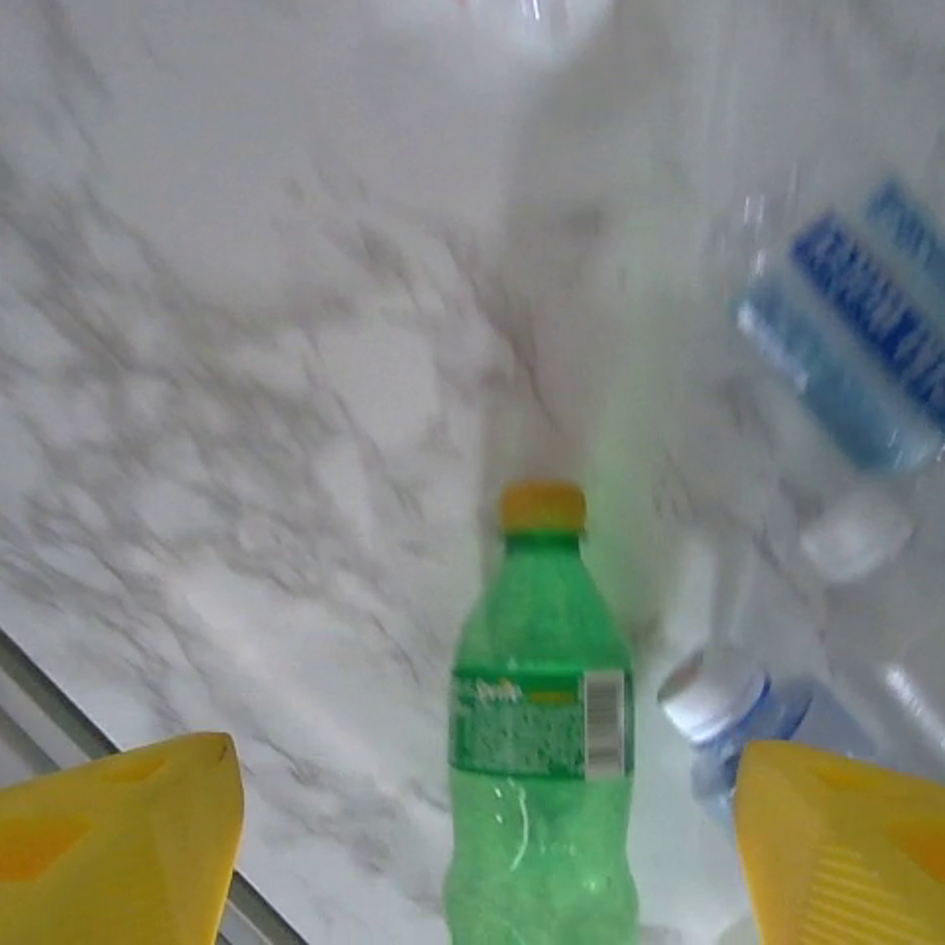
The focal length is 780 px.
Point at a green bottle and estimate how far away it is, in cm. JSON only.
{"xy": [538, 768], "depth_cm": 22.5}
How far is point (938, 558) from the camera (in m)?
0.233
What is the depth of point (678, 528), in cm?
28.5
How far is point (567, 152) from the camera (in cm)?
29.8
